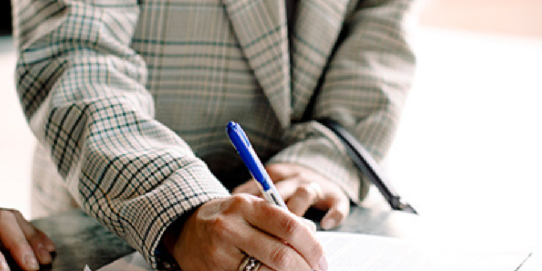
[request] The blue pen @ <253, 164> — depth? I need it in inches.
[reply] 29.0 in
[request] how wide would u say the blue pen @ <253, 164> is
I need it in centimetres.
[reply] 1.1 cm
